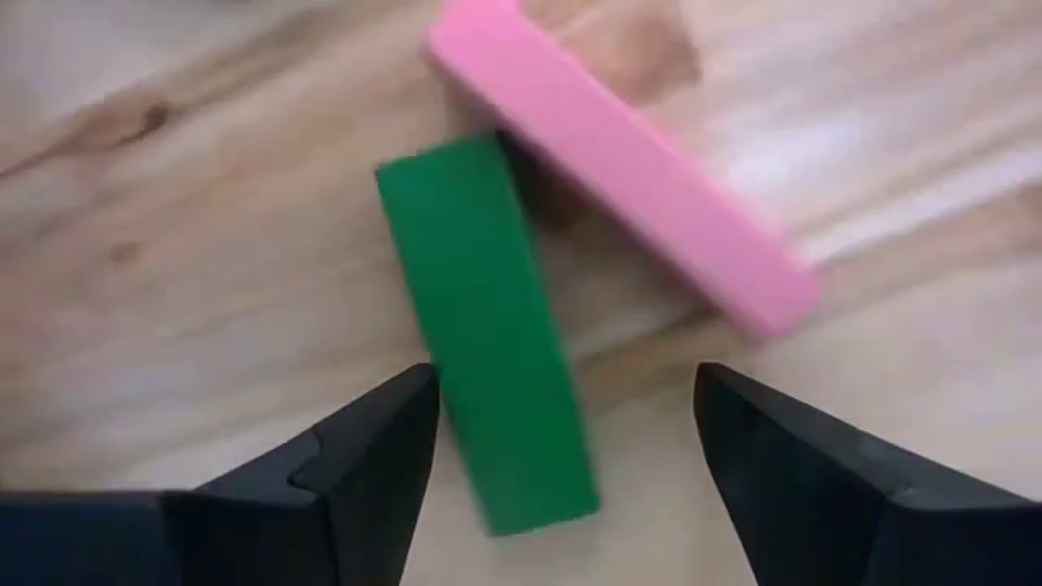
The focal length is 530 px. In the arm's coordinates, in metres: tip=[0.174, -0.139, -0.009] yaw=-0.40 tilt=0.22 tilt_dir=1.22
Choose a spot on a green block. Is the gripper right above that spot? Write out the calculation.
Green block: pixel (485, 391)
Going straight down, the gripper lands at: (573, 389)
Offset right in the image ≈ -0.017 m
Offset up in the image ≈ 0.002 m
Image right, in the arm's axes = (cos(yaw), sin(yaw)) = (cos(-0.40), sin(-0.40)) = (0.921, -0.389)
Image up, in the arm's axes = (-sin(yaw), cos(yaw)) = (0.389, 0.921)
Move = offset right · image right + offset up · image up = -0.017 · (0.921, -0.389) + 0.002 · (0.389, 0.921) = (-0.015, 0.008) m
New position = tip + move = (0.174, -0.139) + (-0.015, 0.008) = (0.159, -0.131) m
Distance to move = √((-0.015)² + 0.008²) = 0.017 m
Lined up (within 0.02 m)? 0.017 < 0.02, so yes
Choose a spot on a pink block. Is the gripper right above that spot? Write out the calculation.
Pink block: pixel (619, 163)
Going straight down, the gripper lands at: (573, 389)
Offset right in the image ≈ 0.006 m
Offset up in the image ≈ 0.044 m
Image right, in the arm's axes = (cos(yaw), sin(yaw)) = (cos(-0.40), sin(-0.40)) = (0.921, -0.389)
Image up, in the arm's axes = (-sin(yaw), cos(yaw)) = (0.389, 0.921)
Move = offset right · image right + offset up · image up = 0.006 · (0.921, -0.389) + 0.044 · (0.389, 0.921) = (0.023, 0.038) m
New position = tip + move = (0.174, -0.139) + (0.023, 0.038) = (0.197, -0.101) m
Distance to move = √(0.023² + 0.038²) = 0.044 m
Lined up (within 0.02 m)? 0.044 ≥ 0.02, so no
